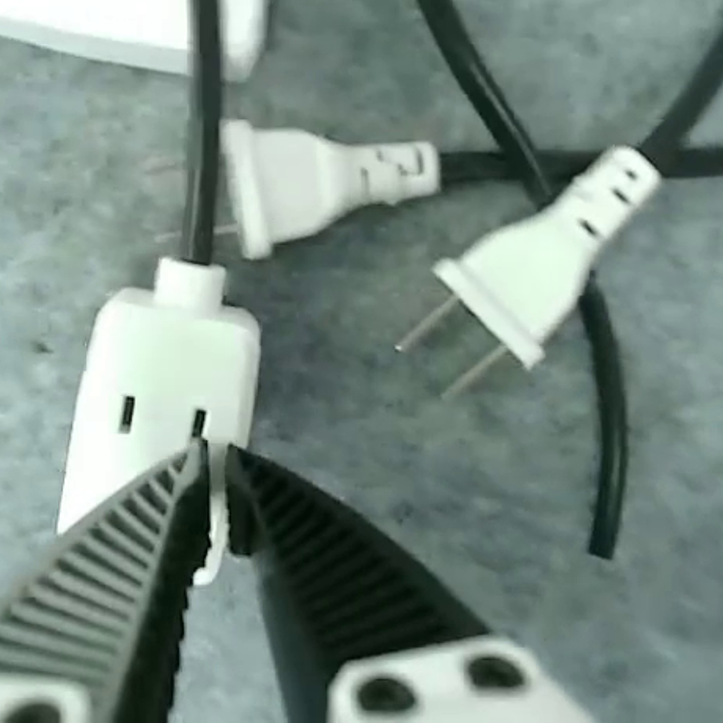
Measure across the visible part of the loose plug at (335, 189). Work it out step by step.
Physical size ≈ 3.7 cm
Endpoints: (228, 189), (439, 189)
Size in the image = 439 − 228 = 211 px
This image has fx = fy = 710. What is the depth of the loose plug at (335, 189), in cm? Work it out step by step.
Distance from the camera = focal length × physical size ÷ size in the image = 710 × 3.7 ÷ 211 = 12.5 cm
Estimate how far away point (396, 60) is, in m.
0.122
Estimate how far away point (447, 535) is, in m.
0.134
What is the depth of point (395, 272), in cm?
12.8
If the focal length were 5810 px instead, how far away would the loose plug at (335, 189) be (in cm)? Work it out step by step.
Distance from the camera = focal length × physical size ÷ size in the image = 5810 × 3.7 ÷ 211 = 101.9 cm
